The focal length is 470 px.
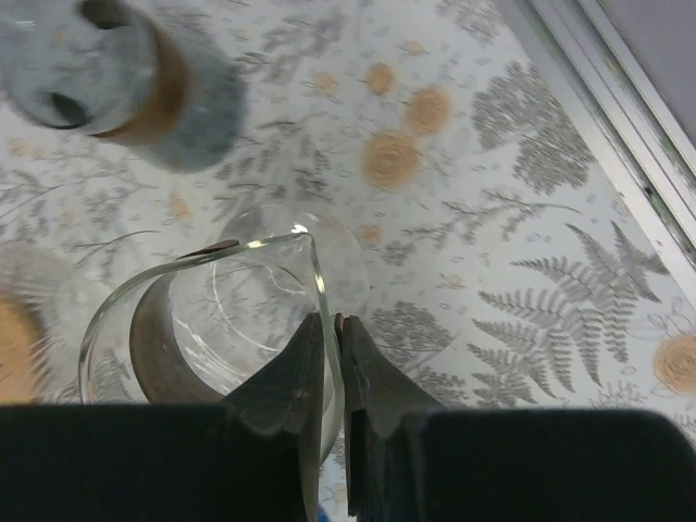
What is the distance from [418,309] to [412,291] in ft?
0.042

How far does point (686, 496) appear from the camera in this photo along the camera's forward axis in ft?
0.102

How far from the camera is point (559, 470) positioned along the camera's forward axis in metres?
0.031

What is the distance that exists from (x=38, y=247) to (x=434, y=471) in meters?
0.414

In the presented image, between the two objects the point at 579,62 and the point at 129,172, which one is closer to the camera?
the point at 579,62

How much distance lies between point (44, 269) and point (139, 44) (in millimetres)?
226

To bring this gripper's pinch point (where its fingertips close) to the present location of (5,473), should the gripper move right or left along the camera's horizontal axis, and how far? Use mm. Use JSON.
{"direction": "left", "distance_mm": 18}

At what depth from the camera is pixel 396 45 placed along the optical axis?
0.316m

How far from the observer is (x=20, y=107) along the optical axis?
0.702ft

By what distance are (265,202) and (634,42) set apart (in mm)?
272

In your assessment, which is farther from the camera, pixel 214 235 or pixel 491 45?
pixel 214 235

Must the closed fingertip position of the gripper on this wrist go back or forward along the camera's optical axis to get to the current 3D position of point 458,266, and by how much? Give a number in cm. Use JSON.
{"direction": "forward", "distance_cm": 17.5}

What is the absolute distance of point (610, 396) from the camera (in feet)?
1.048

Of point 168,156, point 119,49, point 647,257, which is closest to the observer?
point 119,49

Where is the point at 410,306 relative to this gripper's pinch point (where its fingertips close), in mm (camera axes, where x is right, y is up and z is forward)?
(48, -12, 181)

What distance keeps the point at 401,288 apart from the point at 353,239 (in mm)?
48

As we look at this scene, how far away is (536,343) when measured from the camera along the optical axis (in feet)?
1.057

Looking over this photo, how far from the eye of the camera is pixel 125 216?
350mm

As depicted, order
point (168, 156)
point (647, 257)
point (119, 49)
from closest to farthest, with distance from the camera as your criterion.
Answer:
point (119, 49) → point (647, 257) → point (168, 156)

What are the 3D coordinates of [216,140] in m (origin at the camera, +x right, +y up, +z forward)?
(-0.094, 0.086, 0.336)

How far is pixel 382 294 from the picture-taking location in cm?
33.2

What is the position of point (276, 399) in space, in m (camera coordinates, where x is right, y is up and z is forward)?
(-0.012, -0.024, 0.079)

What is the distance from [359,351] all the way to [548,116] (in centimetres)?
26.5

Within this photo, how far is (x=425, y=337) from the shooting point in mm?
331

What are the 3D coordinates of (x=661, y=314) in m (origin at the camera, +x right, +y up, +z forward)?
(0.206, -0.035, 0.311)

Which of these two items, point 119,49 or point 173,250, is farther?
point 173,250

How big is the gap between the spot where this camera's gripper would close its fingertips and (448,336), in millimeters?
197
